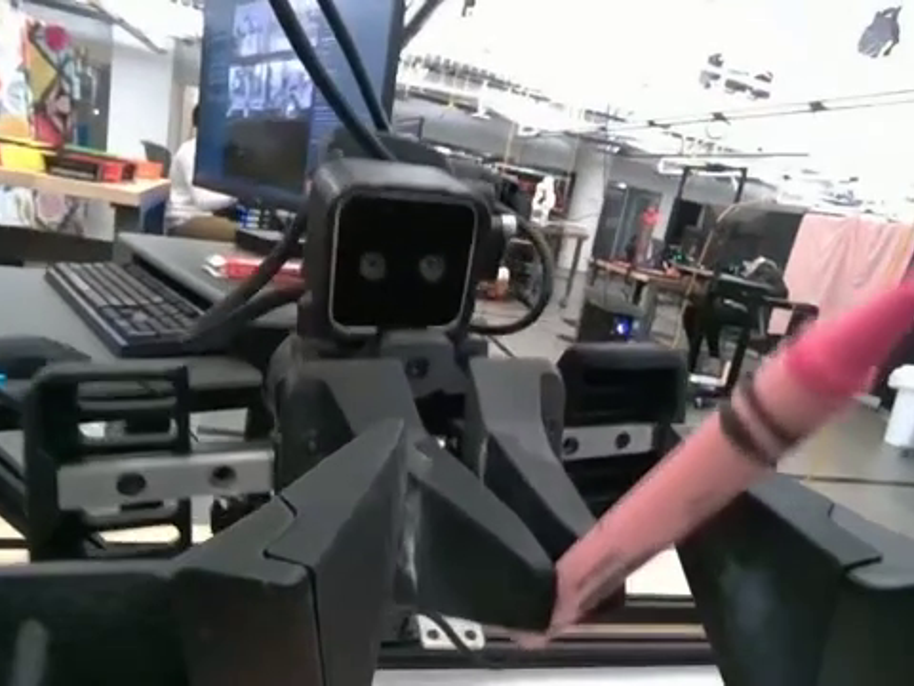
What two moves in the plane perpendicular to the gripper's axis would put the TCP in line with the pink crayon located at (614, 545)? Right 0.010 m, down 0.006 m
